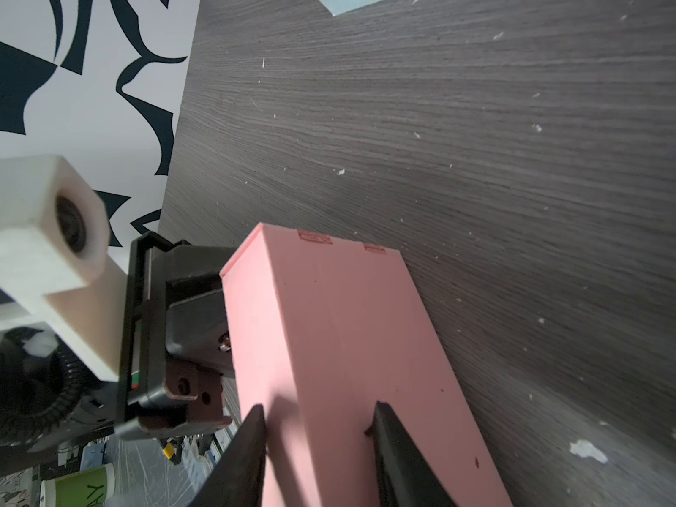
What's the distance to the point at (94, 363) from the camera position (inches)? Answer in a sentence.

The z-distance from the camera to the point at (94, 363) is 4.4 inches.

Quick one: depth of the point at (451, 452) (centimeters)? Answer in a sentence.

Along the camera's viewing axis, the point at (451, 452) is 12.0 centimeters out.

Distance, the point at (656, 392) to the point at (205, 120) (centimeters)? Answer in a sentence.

Going straight from the point at (656, 392) to the point at (205, 120) covers 47.2 centimeters.

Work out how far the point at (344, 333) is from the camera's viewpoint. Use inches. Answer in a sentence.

Seen from the camera, the point at (344, 333) lies at a depth of 4.2 inches.

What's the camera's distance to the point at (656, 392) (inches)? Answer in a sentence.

The point at (656, 392) is at a depth of 4.3 inches.

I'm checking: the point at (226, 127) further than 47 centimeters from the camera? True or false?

False

